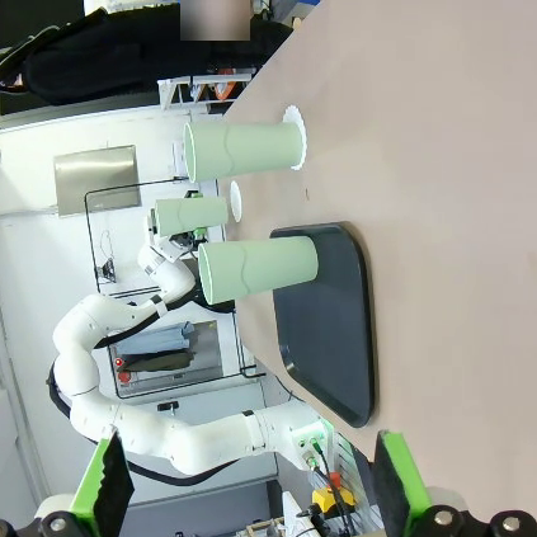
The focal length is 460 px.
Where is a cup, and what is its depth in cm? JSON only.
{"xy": [236, 269], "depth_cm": 60.4}
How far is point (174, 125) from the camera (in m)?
4.151
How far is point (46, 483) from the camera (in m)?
4.261
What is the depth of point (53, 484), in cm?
429.9
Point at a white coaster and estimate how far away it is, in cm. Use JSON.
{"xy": [291, 114], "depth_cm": 63.0}
